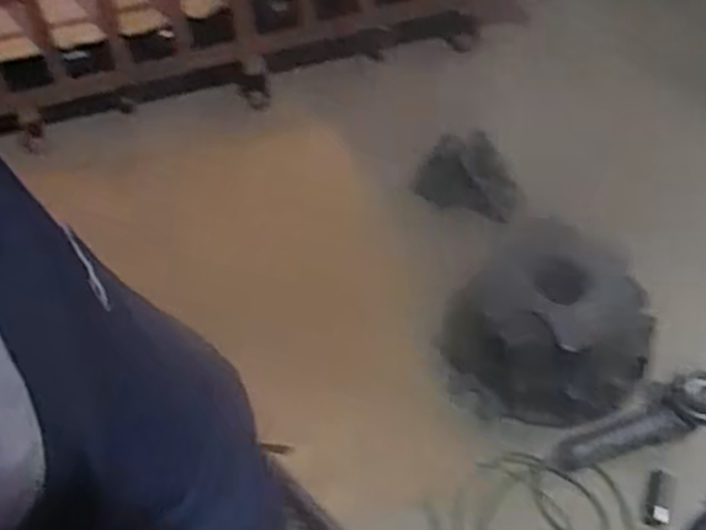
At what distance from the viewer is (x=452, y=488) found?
4.656ft

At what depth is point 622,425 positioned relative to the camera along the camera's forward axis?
1.417m

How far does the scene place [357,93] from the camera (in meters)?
2.020

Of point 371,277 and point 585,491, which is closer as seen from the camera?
point 585,491

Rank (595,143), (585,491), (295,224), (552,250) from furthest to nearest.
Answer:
(595,143)
(295,224)
(552,250)
(585,491)

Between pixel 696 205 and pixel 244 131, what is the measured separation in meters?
1.022

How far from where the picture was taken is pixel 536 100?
81.16 inches

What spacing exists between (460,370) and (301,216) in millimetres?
514

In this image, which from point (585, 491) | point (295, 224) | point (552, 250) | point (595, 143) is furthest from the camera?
point (595, 143)

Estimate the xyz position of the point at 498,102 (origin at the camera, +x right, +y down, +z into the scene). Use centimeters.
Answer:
(34.7, -38.7, 207.1)

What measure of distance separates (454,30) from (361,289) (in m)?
0.754

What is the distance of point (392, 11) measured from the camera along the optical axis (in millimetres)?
2034

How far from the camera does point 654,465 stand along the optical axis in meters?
1.393

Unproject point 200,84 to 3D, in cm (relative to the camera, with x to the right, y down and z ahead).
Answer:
(-36.0, -42.5, 200.1)

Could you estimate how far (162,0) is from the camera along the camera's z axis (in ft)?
6.242

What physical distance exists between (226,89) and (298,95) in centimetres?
17.3

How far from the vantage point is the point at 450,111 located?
6.820 feet

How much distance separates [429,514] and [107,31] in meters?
1.290

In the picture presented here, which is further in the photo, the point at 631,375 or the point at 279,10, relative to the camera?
the point at 279,10

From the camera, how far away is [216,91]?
2037 millimetres

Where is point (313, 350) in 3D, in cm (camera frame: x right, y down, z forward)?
(-7.3, 15.9, 159.0)

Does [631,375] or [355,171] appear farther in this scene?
[355,171]

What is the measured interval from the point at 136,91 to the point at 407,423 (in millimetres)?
1038
